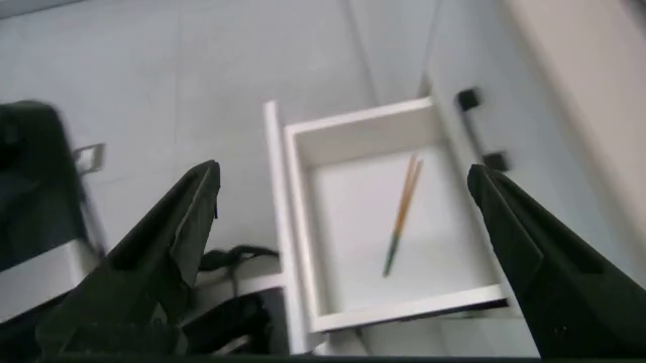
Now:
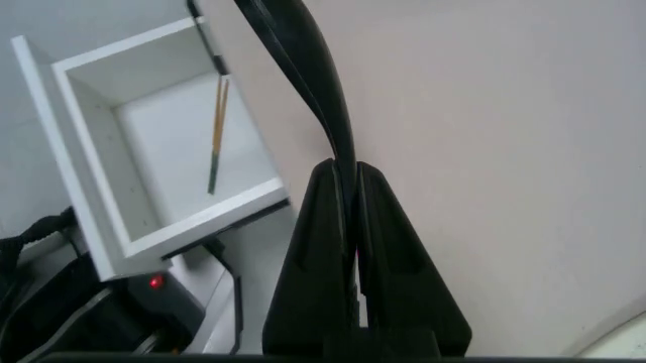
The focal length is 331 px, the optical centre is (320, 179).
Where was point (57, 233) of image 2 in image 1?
[224, 268]
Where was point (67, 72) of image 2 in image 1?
[295, 134]
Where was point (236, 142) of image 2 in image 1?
[423, 227]
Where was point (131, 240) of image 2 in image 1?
[319, 314]
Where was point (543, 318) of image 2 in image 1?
out of view
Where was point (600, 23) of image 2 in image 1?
out of view
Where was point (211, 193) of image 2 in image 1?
[386, 275]
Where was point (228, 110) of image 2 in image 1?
[419, 192]
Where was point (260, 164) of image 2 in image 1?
[446, 257]
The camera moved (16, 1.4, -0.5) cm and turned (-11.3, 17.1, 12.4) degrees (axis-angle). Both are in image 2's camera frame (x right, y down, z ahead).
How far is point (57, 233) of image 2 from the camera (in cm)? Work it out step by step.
In image 1: (224, 268)
Lens distortion: small
Without the rotation = (224, 268) rotated by (11.3, -17.1, -12.4) degrees = (128, 239)
Disparity in x = 128 - 57 = 71 px
Pixels from centre = 128 - 320 = -192 px
Depth = (focal length * move right - pixels from centre * move ahead) / disparity = (331 * 16 - (-192) * (-0.5)) / 71 = (5296 - 96) / 71 = 5200 / 71 = 73.2 cm
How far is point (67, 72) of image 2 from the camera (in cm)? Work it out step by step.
In image 1: (295, 134)
Lens distortion: small
Without the rotation = (295, 134) rotated by (11.3, -17.1, -12.4) degrees = (168, 77)
Disparity in x = 168 - 67 = 101 px
Pixels from centre = 168 - 320 = -152 px
Depth = (focal length * move right - pixels from centre * move ahead) / disparity = (331 * 16 - (-152) * (-0.5)) / 101 = (5296 - 76) / 101 = 5220 / 101 = 51.7 cm
